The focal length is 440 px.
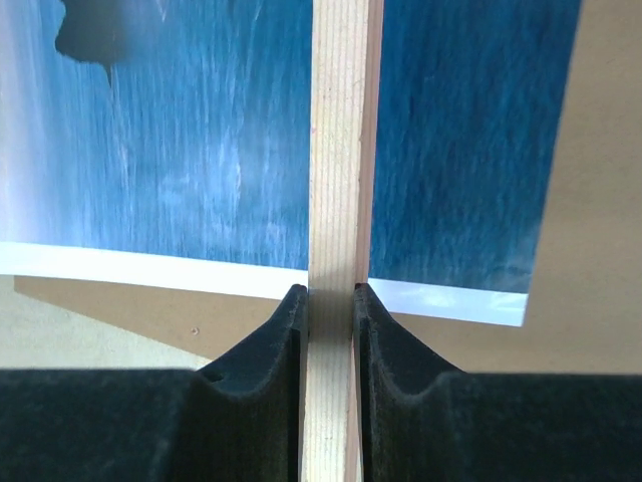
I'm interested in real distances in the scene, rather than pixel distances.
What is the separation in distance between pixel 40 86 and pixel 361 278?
0.182m

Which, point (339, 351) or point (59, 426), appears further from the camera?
point (339, 351)

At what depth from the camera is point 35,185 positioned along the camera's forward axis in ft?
0.745

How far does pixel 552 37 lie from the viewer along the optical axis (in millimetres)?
162

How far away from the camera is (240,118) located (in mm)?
196

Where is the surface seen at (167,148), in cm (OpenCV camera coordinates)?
(-7.2, -4.3, 20.7)

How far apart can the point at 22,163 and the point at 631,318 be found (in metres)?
0.299

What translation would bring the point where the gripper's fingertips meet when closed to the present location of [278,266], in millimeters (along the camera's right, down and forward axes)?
(-24, -5, 62)

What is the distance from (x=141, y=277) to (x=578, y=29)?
0.225 metres

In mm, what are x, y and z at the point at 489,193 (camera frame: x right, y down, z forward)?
(71, -20, 182)

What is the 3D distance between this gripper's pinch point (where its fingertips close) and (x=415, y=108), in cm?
8.6

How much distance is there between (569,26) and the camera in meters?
0.160

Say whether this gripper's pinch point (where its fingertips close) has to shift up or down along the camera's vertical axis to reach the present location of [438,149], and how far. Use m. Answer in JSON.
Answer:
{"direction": "up", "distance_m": 0.056}

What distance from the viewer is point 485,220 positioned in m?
0.185

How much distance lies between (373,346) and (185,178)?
0.494 ft

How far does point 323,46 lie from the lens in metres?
0.127

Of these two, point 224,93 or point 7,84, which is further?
point 7,84

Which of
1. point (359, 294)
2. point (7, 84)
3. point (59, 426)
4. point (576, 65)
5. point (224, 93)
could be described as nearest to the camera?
point (59, 426)

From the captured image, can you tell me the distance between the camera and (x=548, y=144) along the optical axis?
17.2 cm

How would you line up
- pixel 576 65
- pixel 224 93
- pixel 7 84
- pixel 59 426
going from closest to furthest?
pixel 59 426, pixel 576 65, pixel 224 93, pixel 7 84

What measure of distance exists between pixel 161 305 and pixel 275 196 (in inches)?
3.54

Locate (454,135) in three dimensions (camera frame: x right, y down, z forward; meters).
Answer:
(0.055, -0.044, 0.179)

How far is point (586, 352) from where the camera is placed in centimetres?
19.2

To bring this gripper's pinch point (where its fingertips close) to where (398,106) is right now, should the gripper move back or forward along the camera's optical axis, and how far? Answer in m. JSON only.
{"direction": "forward", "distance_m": 0.031}

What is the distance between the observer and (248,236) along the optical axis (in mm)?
211

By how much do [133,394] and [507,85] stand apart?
178 mm

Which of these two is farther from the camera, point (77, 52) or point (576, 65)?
point (77, 52)
